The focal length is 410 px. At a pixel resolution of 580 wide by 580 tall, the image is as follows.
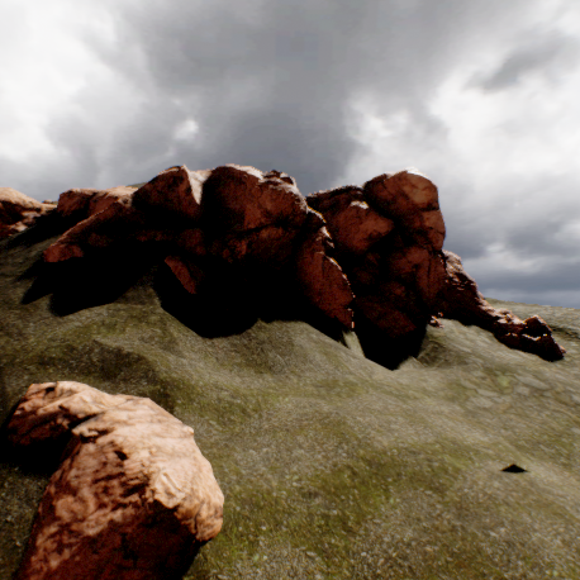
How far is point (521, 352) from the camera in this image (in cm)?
2107

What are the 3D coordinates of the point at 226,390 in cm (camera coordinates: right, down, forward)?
(-152, 238, 921)

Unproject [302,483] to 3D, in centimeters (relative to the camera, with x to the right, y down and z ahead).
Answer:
(20, 349, 706)

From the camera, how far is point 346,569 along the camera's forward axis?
19.2 feet

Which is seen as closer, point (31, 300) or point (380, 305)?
point (31, 300)

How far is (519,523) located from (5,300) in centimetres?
1404

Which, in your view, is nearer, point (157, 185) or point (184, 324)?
point (184, 324)

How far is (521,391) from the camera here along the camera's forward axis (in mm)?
16187

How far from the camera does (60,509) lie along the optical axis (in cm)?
543

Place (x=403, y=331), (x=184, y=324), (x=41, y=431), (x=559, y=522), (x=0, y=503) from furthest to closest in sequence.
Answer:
(x=403, y=331) → (x=184, y=324) → (x=559, y=522) → (x=41, y=431) → (x=0, y=503)

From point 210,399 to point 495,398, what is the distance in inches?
452

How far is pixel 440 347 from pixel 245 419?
42.2ft

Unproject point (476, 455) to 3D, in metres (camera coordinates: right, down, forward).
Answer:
(4.37, 3.94, 9.66)

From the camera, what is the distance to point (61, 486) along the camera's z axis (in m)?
5.82

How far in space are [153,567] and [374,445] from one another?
5.19 metres

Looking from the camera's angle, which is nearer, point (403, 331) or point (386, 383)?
point (386, 383)

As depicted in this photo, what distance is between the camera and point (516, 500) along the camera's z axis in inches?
323

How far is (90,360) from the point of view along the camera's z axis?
904 centimetres

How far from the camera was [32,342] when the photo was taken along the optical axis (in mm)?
9505

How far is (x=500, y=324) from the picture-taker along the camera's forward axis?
22.8 meters

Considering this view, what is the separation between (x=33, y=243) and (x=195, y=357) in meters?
10.6

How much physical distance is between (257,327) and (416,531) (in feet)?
23.5

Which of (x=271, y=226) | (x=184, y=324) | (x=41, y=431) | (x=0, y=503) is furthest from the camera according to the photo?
(x=271, y=226)
